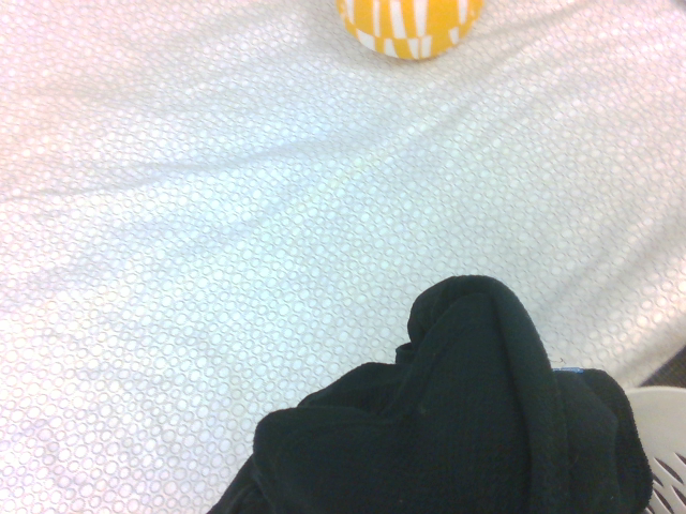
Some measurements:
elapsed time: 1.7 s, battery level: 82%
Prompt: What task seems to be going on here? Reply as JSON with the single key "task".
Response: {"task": "handling laundry, possibly moving a dark garment to or from a basket"}

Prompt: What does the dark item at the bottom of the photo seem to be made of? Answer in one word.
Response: Fabric

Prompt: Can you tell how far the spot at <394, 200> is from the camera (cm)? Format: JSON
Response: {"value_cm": 92.0}

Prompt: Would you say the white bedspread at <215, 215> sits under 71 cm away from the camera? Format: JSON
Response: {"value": false}

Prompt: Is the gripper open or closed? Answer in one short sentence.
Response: No gripper fingers can be clearly seen, so I can't tell whether it is open or closed.

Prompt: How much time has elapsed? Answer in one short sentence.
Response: The elapsed time is 1.7 s.

